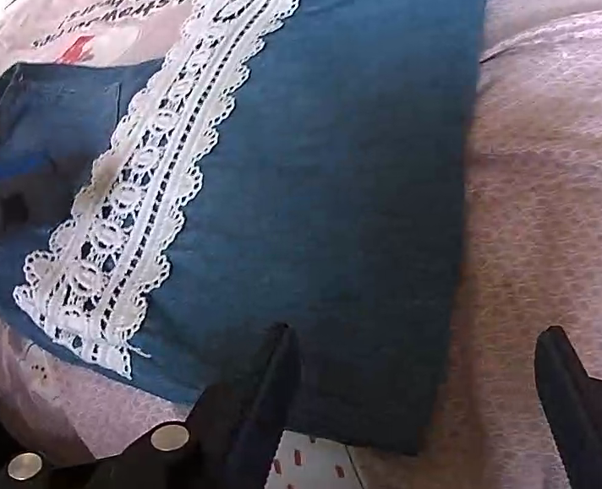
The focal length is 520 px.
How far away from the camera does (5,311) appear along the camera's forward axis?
0.22m

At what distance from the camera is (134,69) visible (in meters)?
0.29

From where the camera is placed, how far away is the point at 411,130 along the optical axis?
7.01 inches

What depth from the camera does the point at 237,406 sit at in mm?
88

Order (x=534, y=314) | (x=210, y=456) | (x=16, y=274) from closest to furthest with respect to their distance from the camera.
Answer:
(x=210, y=456) < (x=534, y=314) < (x=16, y=274)

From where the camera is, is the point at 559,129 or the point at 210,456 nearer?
the point at 210,456

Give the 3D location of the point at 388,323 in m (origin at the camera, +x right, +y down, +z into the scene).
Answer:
(0.025, 0.023, 0.149)

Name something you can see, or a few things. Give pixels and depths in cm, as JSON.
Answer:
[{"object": "pants", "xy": [336, 126], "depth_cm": 19.2}]

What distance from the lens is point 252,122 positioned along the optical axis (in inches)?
8.28

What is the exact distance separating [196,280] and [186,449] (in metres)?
0.11

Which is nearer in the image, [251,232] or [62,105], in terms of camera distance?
[251,232]

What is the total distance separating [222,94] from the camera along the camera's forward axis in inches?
8.89

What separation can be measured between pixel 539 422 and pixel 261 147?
140mm

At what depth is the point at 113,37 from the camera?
16.22 inches

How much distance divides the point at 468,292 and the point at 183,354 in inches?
3.75

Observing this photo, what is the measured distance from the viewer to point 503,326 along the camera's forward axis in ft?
0.45

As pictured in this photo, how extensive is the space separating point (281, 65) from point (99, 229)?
0.11 meters

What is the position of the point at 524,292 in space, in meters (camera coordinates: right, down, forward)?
(0.063, 0.015, 0.138)
